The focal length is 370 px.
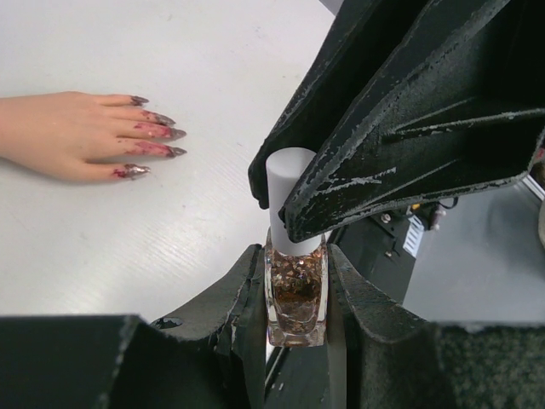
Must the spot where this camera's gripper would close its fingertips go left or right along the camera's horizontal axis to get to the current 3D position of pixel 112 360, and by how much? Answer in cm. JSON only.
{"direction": "left", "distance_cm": 2.4}

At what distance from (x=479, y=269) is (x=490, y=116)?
0.63 meters

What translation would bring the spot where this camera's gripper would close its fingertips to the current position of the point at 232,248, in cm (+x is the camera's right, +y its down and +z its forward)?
(-5.5, 3.1, 28.3)

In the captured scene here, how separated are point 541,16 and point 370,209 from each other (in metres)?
0.07

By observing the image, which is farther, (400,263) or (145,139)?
(400,263)

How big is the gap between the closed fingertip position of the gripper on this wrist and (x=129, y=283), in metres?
0.27

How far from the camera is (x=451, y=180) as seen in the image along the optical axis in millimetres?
112

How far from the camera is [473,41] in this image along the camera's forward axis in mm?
93

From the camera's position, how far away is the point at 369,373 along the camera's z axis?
2.07 inches

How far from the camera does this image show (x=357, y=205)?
10.7 centimetres

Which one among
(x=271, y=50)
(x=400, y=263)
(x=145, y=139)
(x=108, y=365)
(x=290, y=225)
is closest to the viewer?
(x=108, y=365)

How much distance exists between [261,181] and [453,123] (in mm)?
57

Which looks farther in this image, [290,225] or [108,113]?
[108,113]

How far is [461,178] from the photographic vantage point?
11.2cm

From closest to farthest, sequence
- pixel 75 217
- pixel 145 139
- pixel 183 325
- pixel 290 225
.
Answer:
pixel 183 325 < pixel 290 225 < pixel 75 217 < pixel 145 139

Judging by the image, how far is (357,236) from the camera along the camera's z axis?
1.706 ft

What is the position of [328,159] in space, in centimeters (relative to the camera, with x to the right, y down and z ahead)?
(1.4, -1.1, 9.4)

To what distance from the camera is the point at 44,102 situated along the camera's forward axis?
1.154ft

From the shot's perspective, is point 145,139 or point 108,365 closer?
point 108,365

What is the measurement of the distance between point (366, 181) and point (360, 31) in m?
0.04

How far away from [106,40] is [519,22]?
1.536ft

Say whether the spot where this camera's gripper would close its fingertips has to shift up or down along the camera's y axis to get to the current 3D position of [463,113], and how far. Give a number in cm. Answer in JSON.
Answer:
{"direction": "up", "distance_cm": 4.6}

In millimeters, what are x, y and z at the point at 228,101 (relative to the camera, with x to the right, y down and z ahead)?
(-58, -138, 504)

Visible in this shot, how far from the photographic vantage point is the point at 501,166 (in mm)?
114

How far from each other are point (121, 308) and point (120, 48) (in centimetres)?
30.5

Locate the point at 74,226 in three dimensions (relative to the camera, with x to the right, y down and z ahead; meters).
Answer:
(-0.189, 0.021, 0.367)

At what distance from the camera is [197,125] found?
1.538ft
